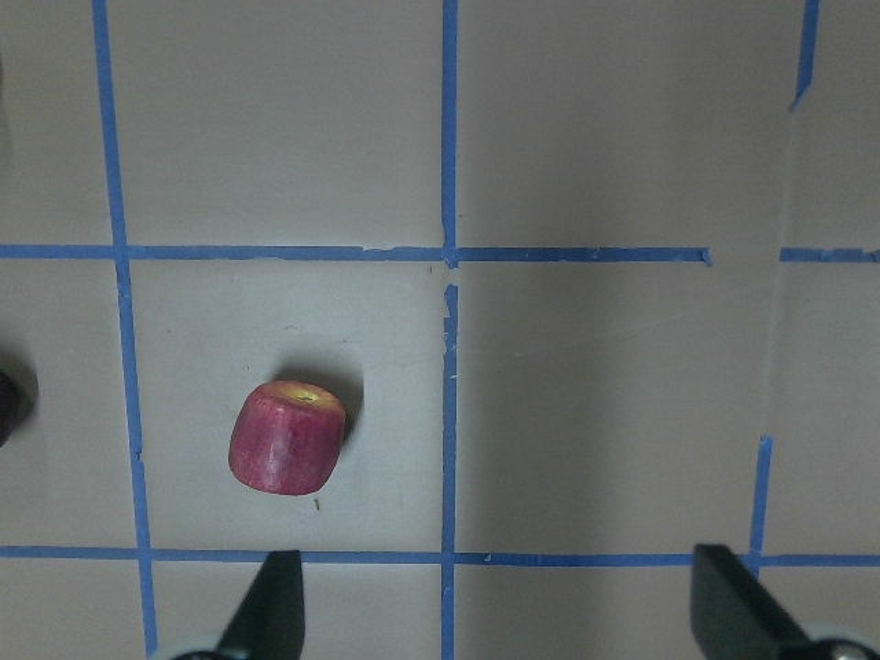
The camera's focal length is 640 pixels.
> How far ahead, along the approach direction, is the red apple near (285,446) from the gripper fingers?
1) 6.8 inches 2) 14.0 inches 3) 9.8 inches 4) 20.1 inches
3
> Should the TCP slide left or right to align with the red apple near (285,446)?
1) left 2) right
1
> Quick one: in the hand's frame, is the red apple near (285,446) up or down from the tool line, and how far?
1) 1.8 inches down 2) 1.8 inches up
1
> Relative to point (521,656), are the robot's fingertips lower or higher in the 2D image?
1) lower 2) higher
2
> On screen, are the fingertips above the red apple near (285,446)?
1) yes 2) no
2
